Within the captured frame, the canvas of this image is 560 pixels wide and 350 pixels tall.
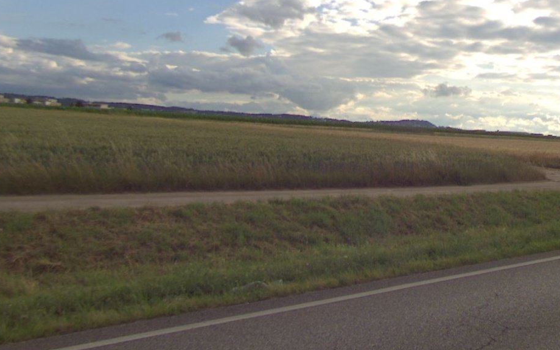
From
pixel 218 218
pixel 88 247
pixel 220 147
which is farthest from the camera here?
pixel 220 147

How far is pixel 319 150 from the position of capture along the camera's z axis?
814 inches

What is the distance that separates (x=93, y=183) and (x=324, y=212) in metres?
5.20

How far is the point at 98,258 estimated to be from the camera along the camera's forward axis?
8.82m

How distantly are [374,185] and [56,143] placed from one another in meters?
8.58

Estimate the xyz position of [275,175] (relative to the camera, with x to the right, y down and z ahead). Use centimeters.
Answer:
(-7, 2, 1608)

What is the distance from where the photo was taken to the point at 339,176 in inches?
670

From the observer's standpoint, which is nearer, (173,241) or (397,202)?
(173,241)

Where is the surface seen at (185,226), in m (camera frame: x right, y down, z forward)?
(-1.48, 0.79, 10.12)

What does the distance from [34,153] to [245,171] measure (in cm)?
487

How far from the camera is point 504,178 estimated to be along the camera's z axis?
68.2 feet

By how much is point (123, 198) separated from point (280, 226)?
378 centimetres

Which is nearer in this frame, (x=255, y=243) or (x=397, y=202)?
(x=255, y=243)

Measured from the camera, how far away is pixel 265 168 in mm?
15883

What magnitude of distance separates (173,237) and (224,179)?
18.7 ft

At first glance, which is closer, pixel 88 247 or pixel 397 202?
pixel 88 247

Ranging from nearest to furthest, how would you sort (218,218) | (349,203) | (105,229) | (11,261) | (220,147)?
(11,261) → (105,229) → (218,218) → (349,203) → (220,147)

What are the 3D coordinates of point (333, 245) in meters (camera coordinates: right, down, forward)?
(0.87, 1.09, 9.72)

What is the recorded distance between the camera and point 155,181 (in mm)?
14317

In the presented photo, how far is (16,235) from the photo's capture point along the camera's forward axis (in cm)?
889

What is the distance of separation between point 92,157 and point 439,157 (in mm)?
10768

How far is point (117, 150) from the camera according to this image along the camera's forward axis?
628 inches

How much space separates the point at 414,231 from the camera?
39.5 ft
